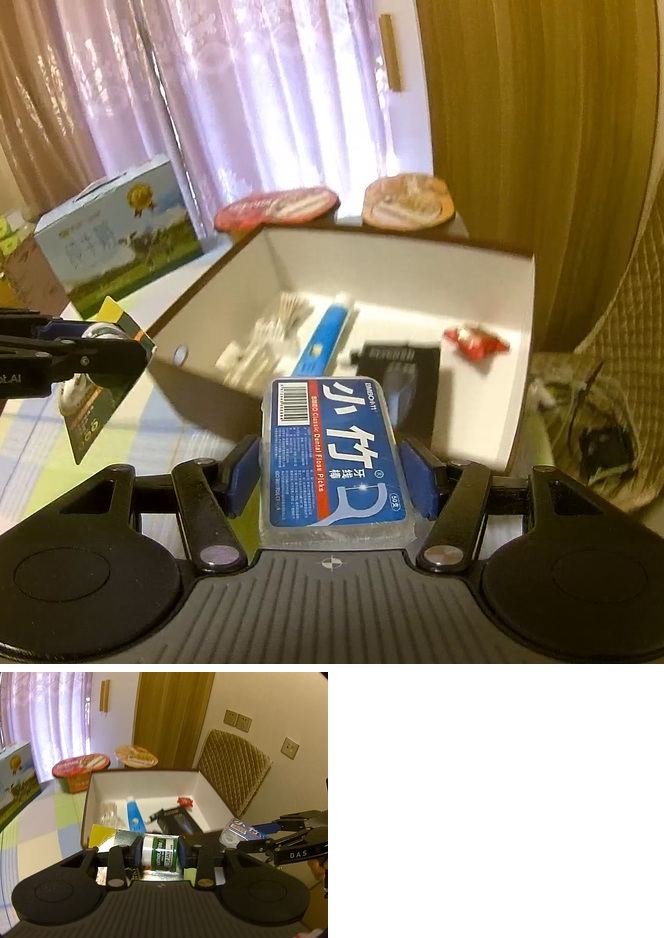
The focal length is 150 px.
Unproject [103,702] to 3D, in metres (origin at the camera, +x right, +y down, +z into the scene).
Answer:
(-0.347, -0.607, 0.725)

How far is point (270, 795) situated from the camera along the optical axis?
2.208 feet

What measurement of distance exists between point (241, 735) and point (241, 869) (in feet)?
2.776

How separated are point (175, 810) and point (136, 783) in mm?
141

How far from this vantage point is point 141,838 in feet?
0.414

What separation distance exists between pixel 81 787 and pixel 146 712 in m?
0.425

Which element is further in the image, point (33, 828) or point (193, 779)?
point (193, 779)

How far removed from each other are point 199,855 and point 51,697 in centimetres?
134.9

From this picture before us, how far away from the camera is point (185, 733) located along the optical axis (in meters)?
0.816

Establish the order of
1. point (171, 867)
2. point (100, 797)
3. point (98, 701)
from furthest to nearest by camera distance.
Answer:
point (98, 701)
point (100, 797)
point (171, 867)

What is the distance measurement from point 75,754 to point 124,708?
807 mm

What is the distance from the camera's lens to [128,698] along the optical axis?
0.568 meters

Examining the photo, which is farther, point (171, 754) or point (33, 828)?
point (171, 754)

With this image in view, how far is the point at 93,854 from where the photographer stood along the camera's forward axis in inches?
3.32

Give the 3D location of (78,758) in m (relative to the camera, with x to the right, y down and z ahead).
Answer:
(-0.291, -0.156, 0.461)

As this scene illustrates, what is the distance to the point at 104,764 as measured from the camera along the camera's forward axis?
45.7cm

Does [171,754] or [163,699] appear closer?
[163,699]

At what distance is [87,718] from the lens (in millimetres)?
1054

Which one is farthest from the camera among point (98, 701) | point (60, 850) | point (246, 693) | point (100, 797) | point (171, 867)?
point (98, 701)

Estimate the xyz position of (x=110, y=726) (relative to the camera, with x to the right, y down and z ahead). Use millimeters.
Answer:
(-307, -461, 791)

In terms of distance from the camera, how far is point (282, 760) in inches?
22.15

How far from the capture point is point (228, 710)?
68.9 cm

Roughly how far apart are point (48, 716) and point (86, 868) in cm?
132.2
